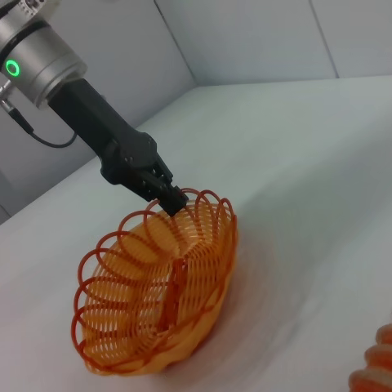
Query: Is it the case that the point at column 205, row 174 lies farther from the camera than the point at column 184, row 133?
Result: Nope
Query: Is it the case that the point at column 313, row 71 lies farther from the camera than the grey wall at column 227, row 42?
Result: Nope
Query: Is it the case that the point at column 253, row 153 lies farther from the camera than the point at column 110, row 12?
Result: Nope
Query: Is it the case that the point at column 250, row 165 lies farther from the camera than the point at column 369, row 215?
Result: Yep
